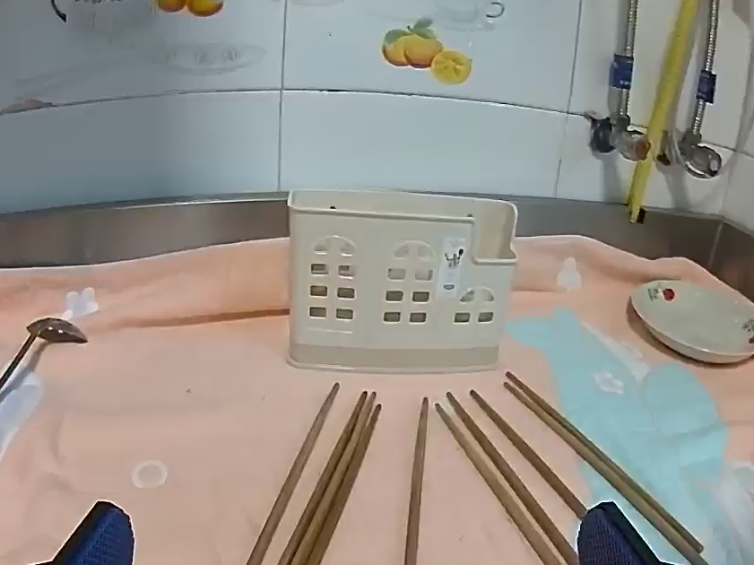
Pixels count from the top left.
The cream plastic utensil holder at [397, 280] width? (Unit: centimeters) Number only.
18.7
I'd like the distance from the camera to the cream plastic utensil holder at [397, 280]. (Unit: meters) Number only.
0.443
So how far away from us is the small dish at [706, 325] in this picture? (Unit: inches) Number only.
23.2
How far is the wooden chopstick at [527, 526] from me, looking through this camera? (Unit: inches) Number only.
13.0
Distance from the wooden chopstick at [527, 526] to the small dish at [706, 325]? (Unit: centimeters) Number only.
44.1
